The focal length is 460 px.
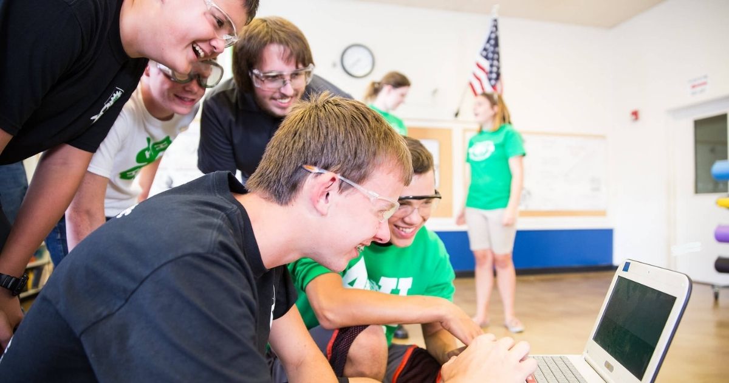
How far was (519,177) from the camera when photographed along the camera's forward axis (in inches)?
128

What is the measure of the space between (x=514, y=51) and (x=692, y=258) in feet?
10.1

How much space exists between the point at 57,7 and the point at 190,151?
399 cm

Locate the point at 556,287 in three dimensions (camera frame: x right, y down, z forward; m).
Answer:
(2.00, 1.00, 4.75)

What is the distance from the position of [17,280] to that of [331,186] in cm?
89

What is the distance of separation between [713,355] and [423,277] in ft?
6.93

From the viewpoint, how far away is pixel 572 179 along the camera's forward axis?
5.72 meters

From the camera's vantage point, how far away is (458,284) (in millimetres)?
4973

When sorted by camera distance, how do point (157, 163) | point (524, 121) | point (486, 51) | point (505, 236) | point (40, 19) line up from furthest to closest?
point (524, 121)
point (486, 51)
point (505, 236)
point (157, 163)
point (40, 19)

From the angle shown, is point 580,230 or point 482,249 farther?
point 580,230

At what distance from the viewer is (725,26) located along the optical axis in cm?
462

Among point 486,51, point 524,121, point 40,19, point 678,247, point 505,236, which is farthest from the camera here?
point 524,121

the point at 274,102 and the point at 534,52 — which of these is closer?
the point at 274,102

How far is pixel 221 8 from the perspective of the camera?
106 cm

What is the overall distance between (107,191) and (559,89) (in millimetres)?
5425

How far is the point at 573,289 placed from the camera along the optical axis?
15.2 ft

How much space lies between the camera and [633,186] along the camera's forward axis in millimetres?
5695

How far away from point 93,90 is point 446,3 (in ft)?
16.0

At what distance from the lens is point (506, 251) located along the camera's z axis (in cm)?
315

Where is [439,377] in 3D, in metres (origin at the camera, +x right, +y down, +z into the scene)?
(0.21, 0.51, 1.25)

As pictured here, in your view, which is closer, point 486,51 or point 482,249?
point 482,249

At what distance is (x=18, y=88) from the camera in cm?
85

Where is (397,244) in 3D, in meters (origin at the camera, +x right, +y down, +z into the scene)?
(0.10, 0.17, 1.44)
